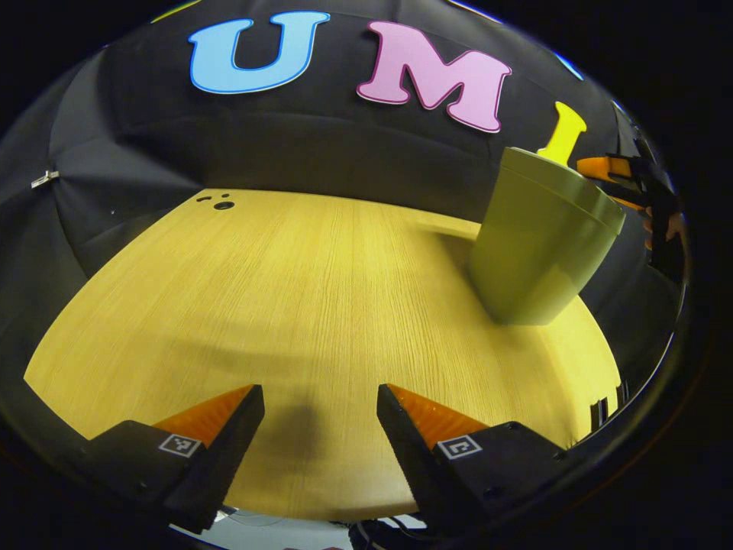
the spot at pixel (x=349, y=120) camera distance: 44.5 cm
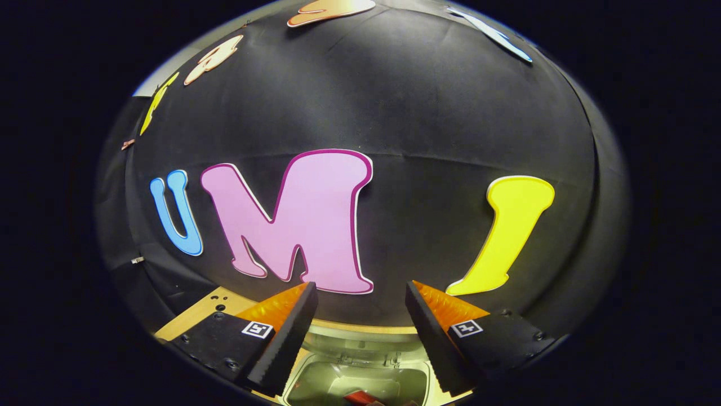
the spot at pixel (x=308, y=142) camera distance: 23.1 cm
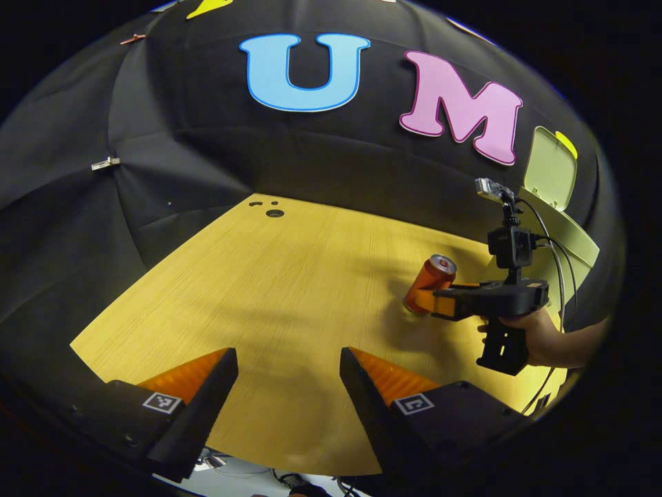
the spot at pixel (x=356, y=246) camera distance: 53.4 cm
